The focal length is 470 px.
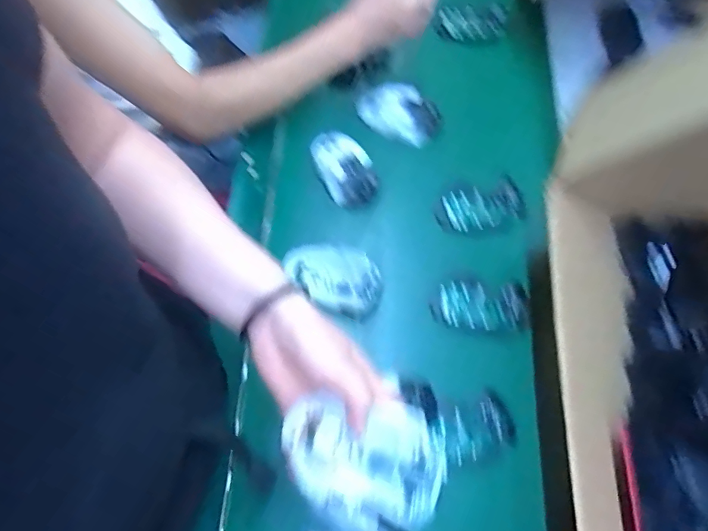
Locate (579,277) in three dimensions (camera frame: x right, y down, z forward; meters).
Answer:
(0.262, 0.014, 0.548)

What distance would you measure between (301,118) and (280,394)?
1.509 feet

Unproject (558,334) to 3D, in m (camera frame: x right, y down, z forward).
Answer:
(0.201, 0.068, 0.464)

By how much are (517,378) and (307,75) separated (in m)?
0.49

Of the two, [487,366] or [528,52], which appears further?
[528,52]

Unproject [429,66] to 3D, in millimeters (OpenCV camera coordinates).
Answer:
(123, -325, 771)

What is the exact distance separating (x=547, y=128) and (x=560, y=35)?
0.21m

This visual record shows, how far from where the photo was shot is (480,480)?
1.643 ft

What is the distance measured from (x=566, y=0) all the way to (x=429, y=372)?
708mm

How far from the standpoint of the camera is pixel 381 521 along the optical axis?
46.2cm

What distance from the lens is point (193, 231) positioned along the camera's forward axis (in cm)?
34.7

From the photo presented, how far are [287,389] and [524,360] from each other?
1.038 feet

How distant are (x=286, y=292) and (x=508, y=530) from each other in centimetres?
35.4

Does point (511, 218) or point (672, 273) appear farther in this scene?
point (511, 218)

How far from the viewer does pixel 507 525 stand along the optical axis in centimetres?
48.2

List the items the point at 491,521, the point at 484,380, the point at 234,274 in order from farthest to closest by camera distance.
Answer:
1. the point at 484,380
2. the point at 491,521
3. the point at 234,274

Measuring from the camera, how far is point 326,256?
559mm

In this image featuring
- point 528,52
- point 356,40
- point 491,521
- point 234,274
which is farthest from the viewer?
point 528,52

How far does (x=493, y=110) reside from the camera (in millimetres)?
759

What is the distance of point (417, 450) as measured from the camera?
1.097ft

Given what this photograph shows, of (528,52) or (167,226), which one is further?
(528,52)

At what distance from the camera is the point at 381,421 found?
0.34 m

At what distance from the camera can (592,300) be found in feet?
1.81
